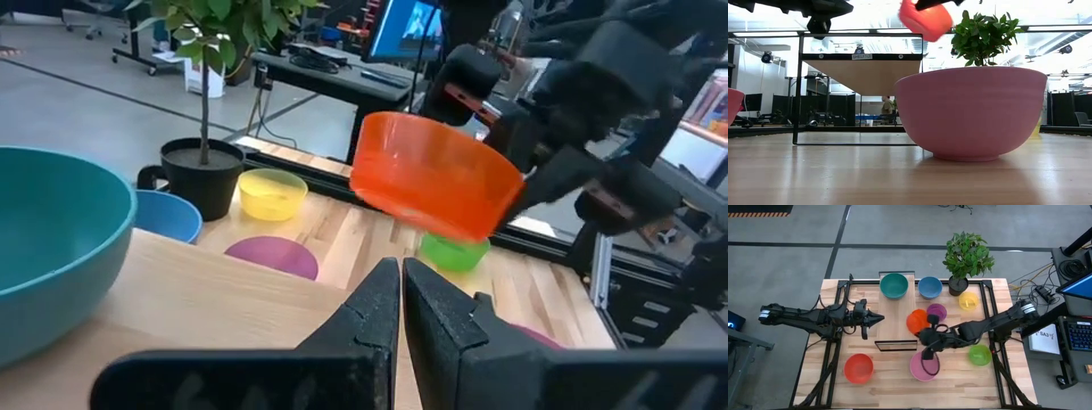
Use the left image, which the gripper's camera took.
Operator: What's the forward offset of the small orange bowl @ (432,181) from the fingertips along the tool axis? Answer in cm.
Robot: Approximately 10.5 cm.
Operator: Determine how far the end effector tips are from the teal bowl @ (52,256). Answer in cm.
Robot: Approximately 25.7 cm.
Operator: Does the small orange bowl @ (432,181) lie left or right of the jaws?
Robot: Right.
